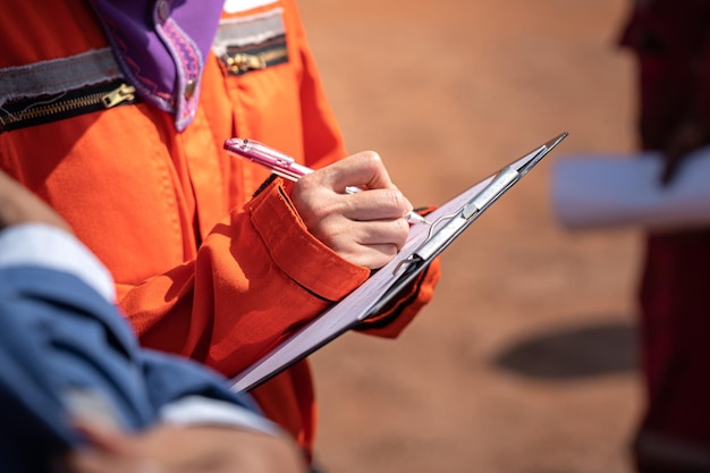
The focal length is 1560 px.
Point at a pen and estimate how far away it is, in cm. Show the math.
Location: (288, 166)
Edges: (225, 141), (429, 222)
Apparent size = sqrt((429 - 225)**2 + (222 - 141)**2) = 219 px
Actual size ~ 14.7 cm
Distance from the camera = focal length * actual size / apparent size = 1560 * 14.7 / 219 = 104.7 cm
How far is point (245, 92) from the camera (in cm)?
111.2
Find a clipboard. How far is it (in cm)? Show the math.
Location: (394, 270)
Edges: (235, 390), (566, 134)
Apparent size = sqrt((566 - 235)**2 + (390 - 134)**2) = 418 px
Actual size ~ 25.7 cm
Distance from the camera = focal length * actual size / apparent size = 1560 * 25.7 / 418 = 95.9 cm
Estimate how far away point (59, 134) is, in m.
1.022
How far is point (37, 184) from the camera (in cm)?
102.0
